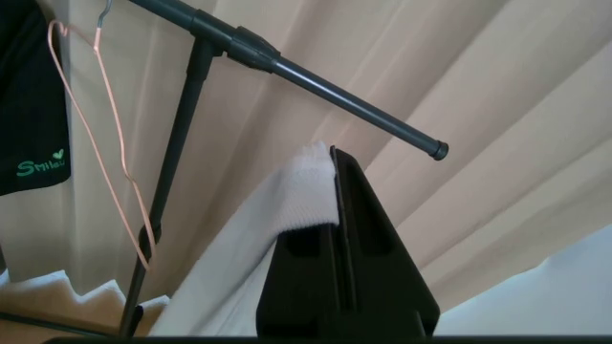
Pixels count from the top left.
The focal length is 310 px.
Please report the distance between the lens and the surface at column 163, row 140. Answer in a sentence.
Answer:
The surface at column 163, row 140 is at a depth of 69.1 centimeters.
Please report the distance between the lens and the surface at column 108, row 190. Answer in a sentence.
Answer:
The surface at column 108, row 190 is at a depth of 81.6 centimeters.
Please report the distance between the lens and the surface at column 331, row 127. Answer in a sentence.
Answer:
The surface at column 331, row 127 is at a depth of 62.9 centimeters.
